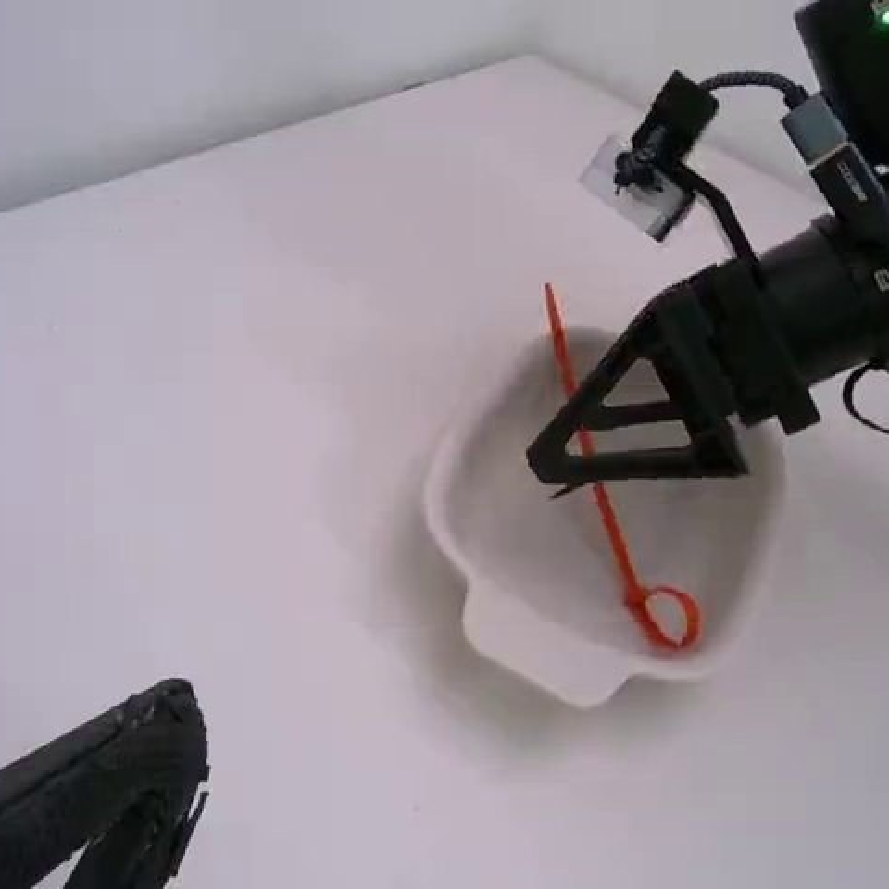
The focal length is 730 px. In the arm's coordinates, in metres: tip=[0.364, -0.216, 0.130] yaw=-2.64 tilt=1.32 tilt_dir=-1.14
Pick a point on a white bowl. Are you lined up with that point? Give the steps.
White bowl: pixel (504, 632)
Going straight down, the gripper lands: below the image
Error right in the image ~ 0.015 m
Error up in the image ~ 0.094 m
Image right, in the arm's axes = (cos(yaw), sin(yaw)) = (cos(-2.64), sin(-2.64)) = (-0.877, -0.481)
Image up, in the arm's axes = (-sin(yaw), cos(yaw)) = (0.481, -0.877)
Move = error right * image right + error up * image up = 0.015 * (-0.877, -0.481) + 0.094 * (0.481, -0.877) = (0.032, -0.090) m
Goal = tip + move = (0.364, -0.216) + (0.032, -0.090) = (0.396, -0.306) m
Length of the move = sqrt(0.032**2 + (-0.090)**2) = 0.096 m
Lined up (within 0.02 m)? 0.096 >= 0.02, so no
